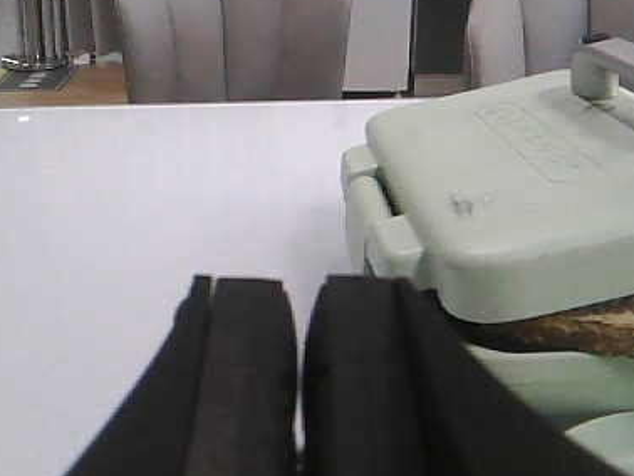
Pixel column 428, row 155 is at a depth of 47.1 cm.
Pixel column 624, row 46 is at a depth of 45.9 cm.
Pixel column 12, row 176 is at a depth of 70.1 cm.
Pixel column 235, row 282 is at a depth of 11.3 cm.
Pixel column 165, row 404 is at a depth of 8.5 cm.
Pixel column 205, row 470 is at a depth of 8.0 cm.
